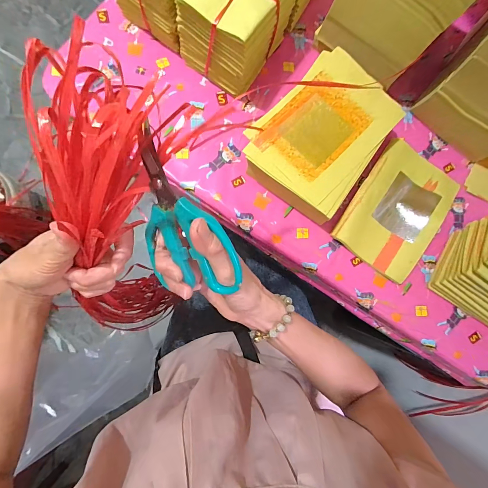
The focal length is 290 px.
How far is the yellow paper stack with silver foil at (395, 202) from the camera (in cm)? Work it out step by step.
Edge pixels: (431, 163), (363, 261)
True span parallel to the image plane ≈ 21.7 cm
Span in pixels = √((431 − 363)² + (261 − 163)²) = 119 px
Distance from the camera = focal length × true span ÷ span in pixels = 290 × 21.7 ÷ 119 = 52.9 cm
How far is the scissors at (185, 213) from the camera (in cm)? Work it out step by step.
Edge pixels: (139, 137), (241, 283)
True span parallel to the image plane ≈ 14.4 cm
Span in pixels = √((241 − 139)² + (283 − 137)²) = 178 px
Distance from the camera = focal length × true span ÷ span in pixels = 290 × 14.4 ÷ 178 = 23.5 cm
